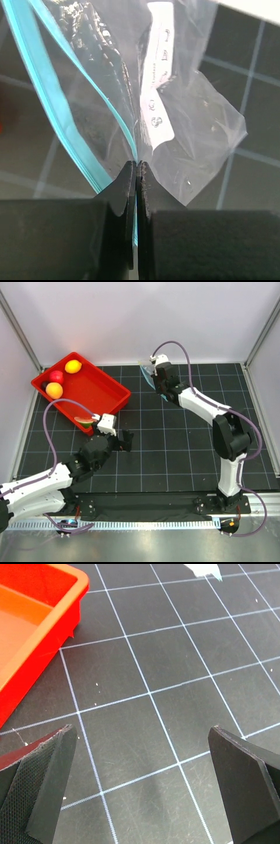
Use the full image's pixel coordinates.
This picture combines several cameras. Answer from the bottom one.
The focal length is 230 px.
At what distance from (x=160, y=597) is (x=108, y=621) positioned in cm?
11.5

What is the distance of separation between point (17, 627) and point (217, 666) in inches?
12.51

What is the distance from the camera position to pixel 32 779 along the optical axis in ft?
0.309

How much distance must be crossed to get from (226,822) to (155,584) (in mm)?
414

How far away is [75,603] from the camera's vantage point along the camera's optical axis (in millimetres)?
296

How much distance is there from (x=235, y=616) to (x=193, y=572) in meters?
0.132

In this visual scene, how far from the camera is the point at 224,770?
0.401ft

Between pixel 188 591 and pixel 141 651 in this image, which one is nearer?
pixel 141 651

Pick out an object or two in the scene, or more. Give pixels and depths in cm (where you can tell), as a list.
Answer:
- tray [24,657]: 24.2 cm
- bag [205,569]

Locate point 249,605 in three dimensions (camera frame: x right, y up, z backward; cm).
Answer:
(22.3, 20.0, -45.4)

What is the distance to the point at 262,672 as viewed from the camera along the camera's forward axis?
1.263 ft

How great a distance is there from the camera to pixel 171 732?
12.44 inches

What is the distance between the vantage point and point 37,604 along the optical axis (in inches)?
14.48

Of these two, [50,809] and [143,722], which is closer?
[50,809]

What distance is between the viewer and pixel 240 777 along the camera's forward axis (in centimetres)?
10.1

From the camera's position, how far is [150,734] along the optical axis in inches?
12.20

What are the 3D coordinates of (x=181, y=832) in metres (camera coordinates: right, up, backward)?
(0.048, -0.151, -0.265)

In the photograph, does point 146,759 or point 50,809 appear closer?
point 50,809
